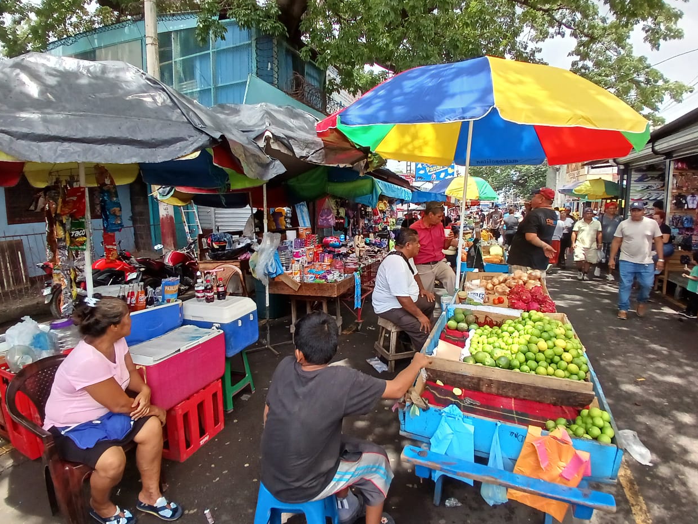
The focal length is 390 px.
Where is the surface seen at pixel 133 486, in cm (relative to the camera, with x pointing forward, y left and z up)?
(276, 154, -161)

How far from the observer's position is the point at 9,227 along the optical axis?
8.38 metres

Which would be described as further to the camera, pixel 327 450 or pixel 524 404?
pixel 524 404

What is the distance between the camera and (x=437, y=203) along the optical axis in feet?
18.0

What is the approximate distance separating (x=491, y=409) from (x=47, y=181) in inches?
185

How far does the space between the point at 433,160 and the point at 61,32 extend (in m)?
15.0

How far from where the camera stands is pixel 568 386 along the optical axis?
250 centimetres

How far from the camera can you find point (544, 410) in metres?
2.60

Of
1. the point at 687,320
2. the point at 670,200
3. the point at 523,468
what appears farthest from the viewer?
the point at 670,200

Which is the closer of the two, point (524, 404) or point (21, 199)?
point (524, 404)

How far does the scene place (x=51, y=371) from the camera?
2729 millimetres

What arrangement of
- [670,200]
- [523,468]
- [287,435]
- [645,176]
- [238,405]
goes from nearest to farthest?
1. [287,435]
2. [523,468]
3. [238,405]
4. [670,200]
5. [645,176]

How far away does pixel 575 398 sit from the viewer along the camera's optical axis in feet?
8.20

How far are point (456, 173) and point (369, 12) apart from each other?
8.17m

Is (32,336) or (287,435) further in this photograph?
(32,336)

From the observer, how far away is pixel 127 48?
11.9 metres

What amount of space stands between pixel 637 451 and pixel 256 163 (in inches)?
136

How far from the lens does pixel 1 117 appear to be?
2153 mm

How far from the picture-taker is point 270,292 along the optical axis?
19.7 ft

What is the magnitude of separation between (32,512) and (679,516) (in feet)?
14.0

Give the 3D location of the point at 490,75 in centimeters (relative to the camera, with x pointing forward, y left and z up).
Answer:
(289, -105, 138)

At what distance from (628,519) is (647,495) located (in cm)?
36

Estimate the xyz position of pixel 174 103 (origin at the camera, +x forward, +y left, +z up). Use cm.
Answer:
(291, 131, 119)
